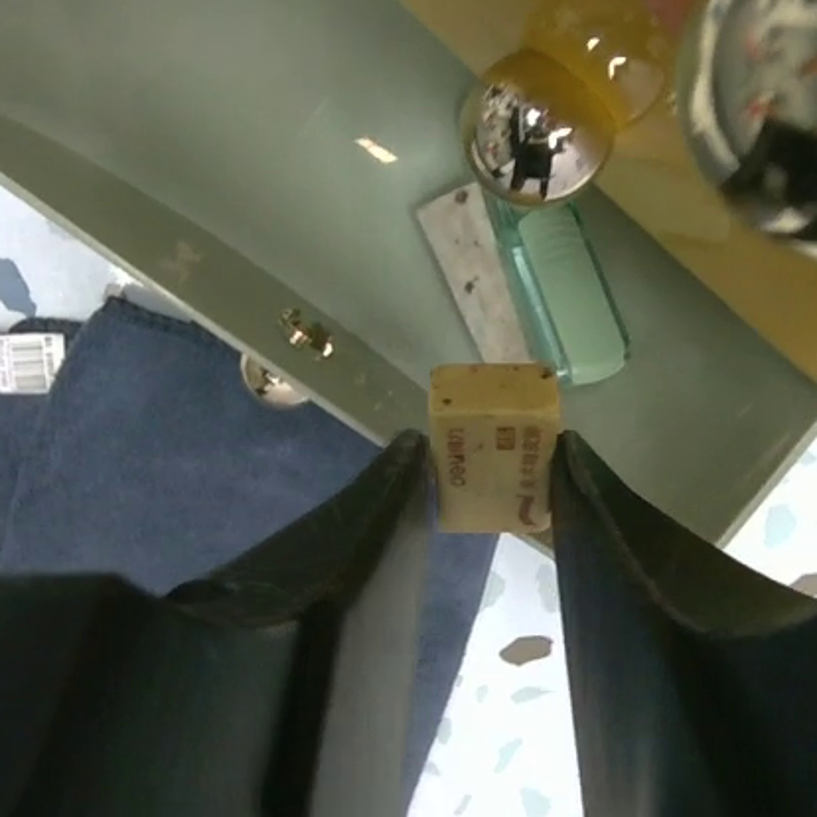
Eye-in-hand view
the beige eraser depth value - 13 cm
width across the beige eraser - 2 cm
